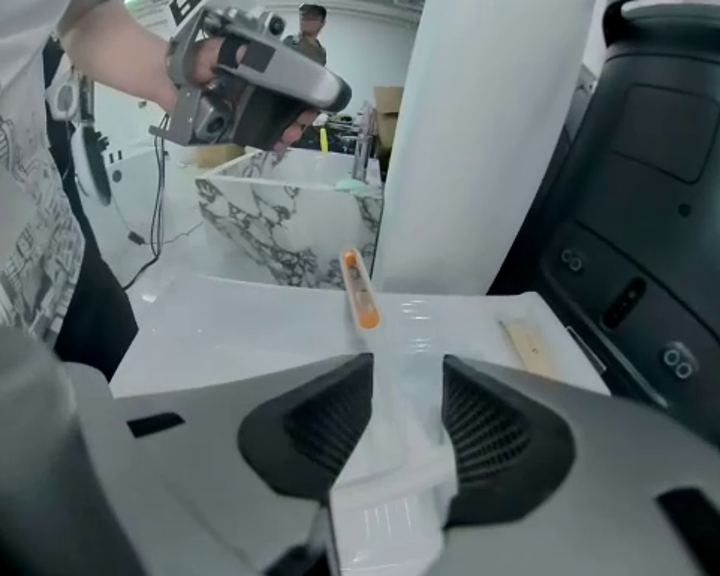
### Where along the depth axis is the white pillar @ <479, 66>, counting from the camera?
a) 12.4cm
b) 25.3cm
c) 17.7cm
c) 17.7cm

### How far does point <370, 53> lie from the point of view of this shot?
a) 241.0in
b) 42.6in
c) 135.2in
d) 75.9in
d) 75.9in

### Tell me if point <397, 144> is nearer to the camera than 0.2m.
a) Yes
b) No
b) No

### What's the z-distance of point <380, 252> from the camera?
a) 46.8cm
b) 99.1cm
a) 46.8cm

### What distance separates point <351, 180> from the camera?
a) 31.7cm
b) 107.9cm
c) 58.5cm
c) 58.5cm

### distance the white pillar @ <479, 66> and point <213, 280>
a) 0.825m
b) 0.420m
b) 0.420m

